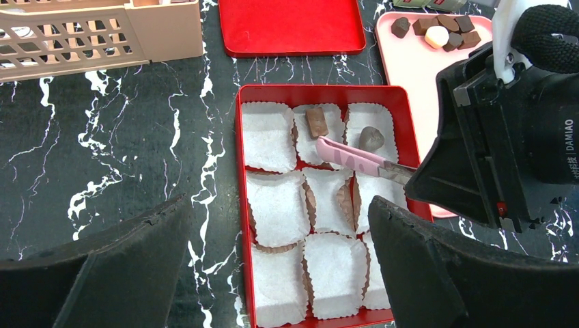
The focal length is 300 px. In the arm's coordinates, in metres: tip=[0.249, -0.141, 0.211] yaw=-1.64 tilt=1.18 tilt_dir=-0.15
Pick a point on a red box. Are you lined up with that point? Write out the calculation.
Red box: pixel (294, 95)
Spot straight below the gripper: (248, 230)
Offset right in the image ≈ 0.045 m
Offset up in the image ≈ 0.151 m
Image right, in the arm's axes = (cos(yaw), sin(yaw)) = (cos(-1.64), sin(-1.64)) = (-0.069, -0.998)
Image up, in the arm's axes = (-sin(yaw), cos(yaw)) = (0.998, -0.069)
Move = offset right × image right + offset up × image up = 0.045 × (-0.069, -0.998) + 0.151 × (0.998, -0.069) = (0.148, -0.055) m
Goal = tip + move = (0.249, -0.141) + (0.148, -0.055) = (0.397, -0.196) m
Length of the move = √(0.148² + (-0.055)²) = 0.158 m
Lined up (within 0.02 m)? 0.158 ≥ 0.02, so no
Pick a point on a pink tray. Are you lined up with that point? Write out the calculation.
Pink tray: pixel (413, 61)
Spot straight below the gripper: (248, 230)
Offset right in the image ≈ 0.234 m
Offset up in the image ≈ 0.249 m
Image right, in the arm's axes = (cos(yaw), sin(yaw)) = (cos(-1.64), sin(-1.64)) = (-0.069, -0.998)
Image up, in the arm's axes = (-sin(yaw), cos(yaw)) = (0.998, -0.069)
Move = offset right × image right + offset up × image up = 0.234 × (-0.069, -0.998) + 0.249 × (0.998, -0.069) = (0.232, -0.251) m
Goal = tip + move = (0.249, -0.141) + (0.232, -0.251) = (0.481, -0.392) m
Length of the move = √(0.232² + (-0.251)²) = 0.342 m
Lined up (within 0.02 m)? 0.342 ≥ 0.02, so no
